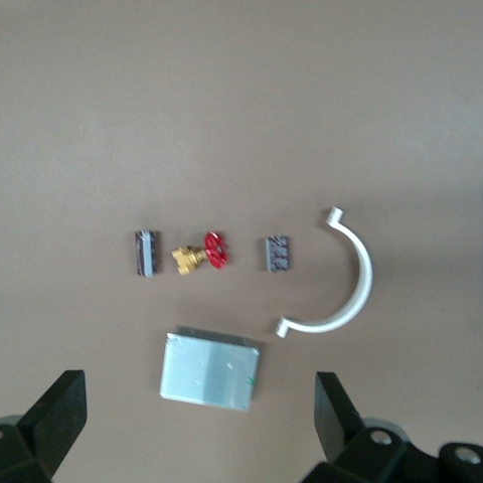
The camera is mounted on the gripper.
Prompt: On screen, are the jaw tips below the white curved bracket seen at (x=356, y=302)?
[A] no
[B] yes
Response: [B] yes

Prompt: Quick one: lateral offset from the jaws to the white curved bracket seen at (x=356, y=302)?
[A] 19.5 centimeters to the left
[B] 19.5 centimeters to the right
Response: [B] 19.5 centimeters to the right

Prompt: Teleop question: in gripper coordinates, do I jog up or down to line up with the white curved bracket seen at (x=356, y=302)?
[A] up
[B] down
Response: [B] down

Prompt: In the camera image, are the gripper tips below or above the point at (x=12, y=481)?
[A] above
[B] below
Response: [A] above

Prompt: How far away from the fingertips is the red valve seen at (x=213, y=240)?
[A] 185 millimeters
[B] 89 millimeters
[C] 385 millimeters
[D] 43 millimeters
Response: [C] 385 millimeters

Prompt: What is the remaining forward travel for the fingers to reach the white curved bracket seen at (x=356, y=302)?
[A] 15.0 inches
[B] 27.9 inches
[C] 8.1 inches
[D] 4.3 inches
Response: [A] 15.0 inches

